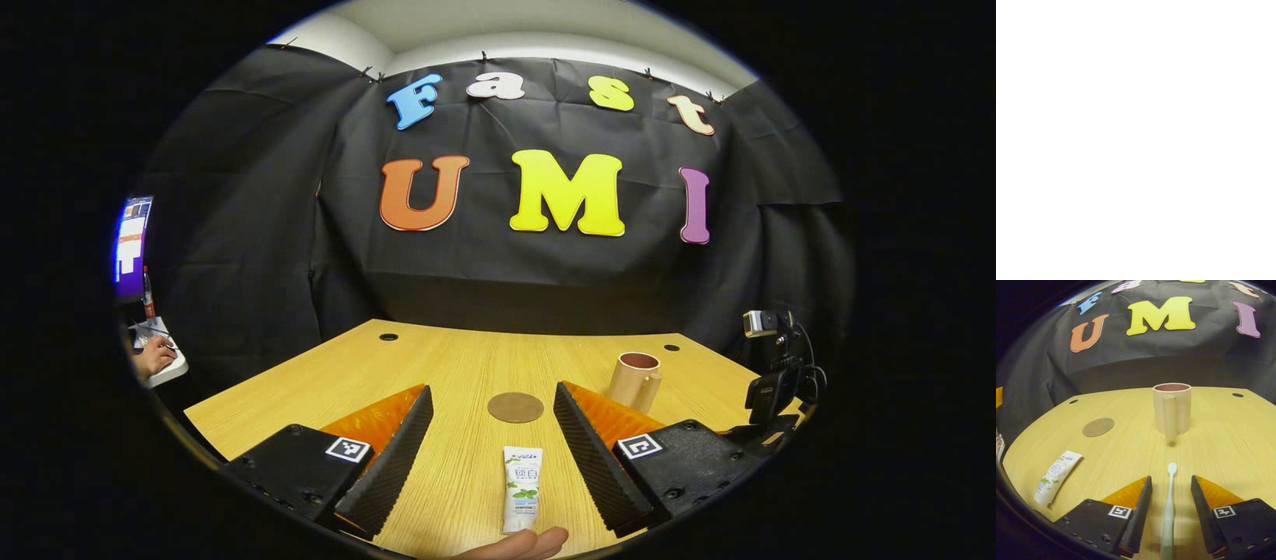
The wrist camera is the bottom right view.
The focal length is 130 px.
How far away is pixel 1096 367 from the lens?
0.659 metres

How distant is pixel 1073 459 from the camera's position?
0.211 metres

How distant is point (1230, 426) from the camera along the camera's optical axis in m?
0.230

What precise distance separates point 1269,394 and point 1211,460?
727 millimetres

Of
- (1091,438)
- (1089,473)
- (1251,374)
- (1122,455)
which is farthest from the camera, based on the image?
(1251,374)

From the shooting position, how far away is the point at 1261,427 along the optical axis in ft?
0.630

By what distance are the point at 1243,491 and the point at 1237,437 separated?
0.143 metres

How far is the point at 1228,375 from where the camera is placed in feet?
1.554

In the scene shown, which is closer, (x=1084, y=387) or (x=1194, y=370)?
(x=1194, y=370)

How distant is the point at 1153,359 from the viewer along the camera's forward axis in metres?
0.558

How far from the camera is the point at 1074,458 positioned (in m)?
0.213

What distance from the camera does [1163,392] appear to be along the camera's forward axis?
0.662 feet

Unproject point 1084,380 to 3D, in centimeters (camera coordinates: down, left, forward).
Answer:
(-28.3, 35.9, 72.9)

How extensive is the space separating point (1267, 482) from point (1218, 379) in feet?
1.980

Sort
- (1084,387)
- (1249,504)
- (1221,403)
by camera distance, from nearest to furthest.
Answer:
(1249,504) < (1221,403) < (1084,387)

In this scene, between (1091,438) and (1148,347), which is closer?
(1091,438)

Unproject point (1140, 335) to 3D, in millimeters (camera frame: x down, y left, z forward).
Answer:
(-492, 20, 510)

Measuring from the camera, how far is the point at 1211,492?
0.275 ft

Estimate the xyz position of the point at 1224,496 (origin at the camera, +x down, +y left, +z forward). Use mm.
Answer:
(82, -73, 71)

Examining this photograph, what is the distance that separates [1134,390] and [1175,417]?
1.611 ft

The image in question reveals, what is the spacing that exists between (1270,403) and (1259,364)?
0.286 meters

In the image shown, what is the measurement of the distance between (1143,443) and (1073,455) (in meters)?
0.154

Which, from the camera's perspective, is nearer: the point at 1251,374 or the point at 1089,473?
the point at 1089,473
